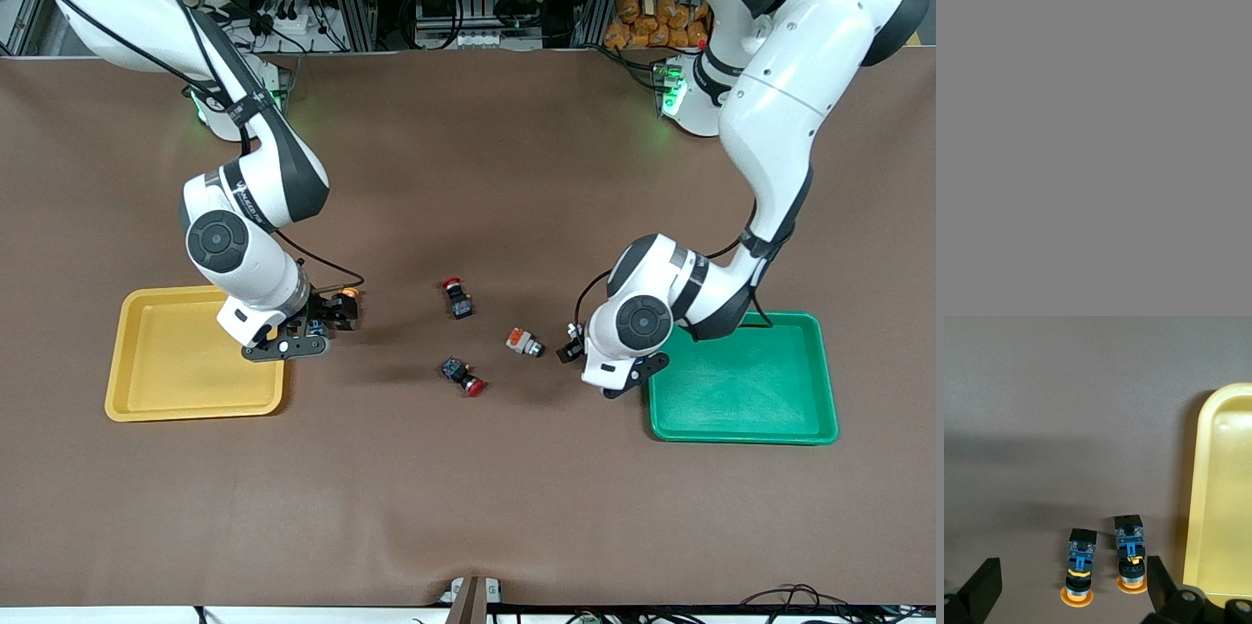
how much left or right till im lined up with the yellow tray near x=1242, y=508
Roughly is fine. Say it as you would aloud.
Right: eighteen centimetres
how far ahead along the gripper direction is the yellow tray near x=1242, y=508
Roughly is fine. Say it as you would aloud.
Eleven centimetres
